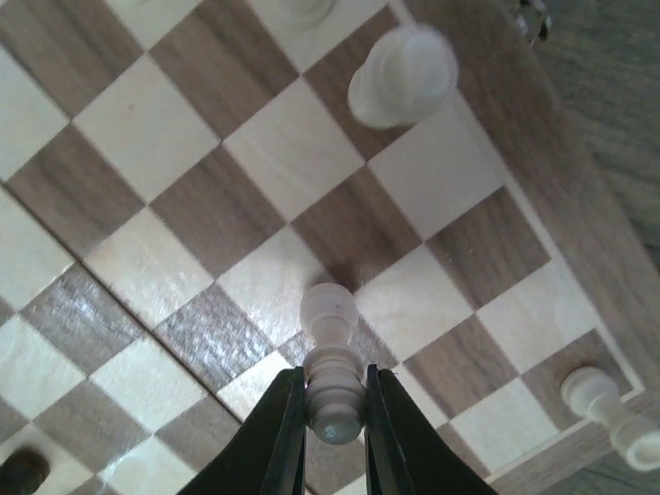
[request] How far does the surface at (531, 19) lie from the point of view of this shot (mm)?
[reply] Maybe 131 millimetres.
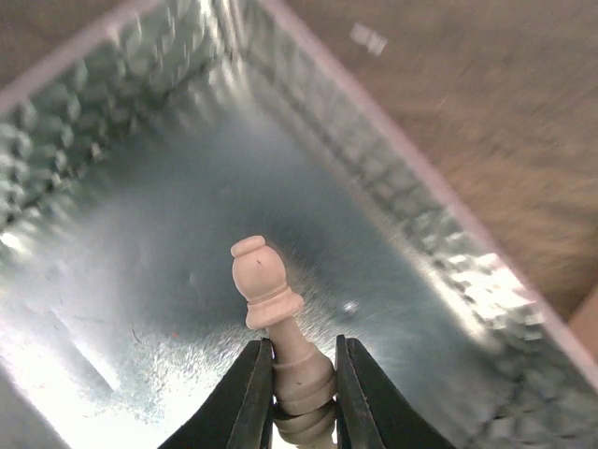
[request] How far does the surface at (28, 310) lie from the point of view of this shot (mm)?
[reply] Maybe 130 millimetres.
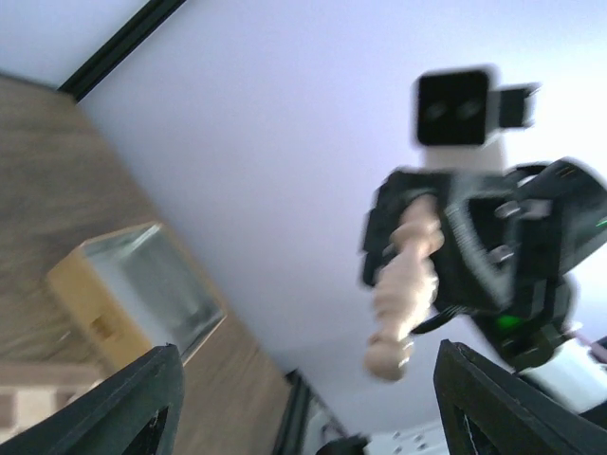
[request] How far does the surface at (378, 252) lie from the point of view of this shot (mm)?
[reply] Maybe 219 millimetres.
